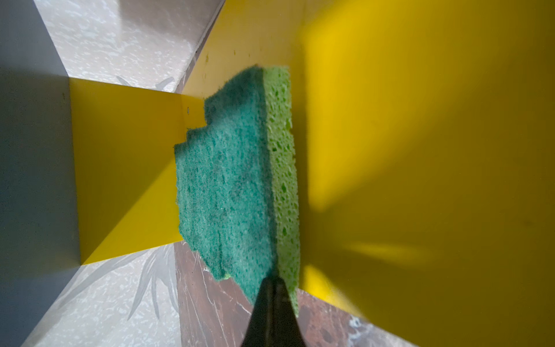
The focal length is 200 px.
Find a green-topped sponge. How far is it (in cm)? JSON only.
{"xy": [238, 200], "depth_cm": 11.4}
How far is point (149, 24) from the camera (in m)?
0.271
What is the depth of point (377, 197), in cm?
7.4
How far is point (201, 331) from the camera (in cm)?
34.7
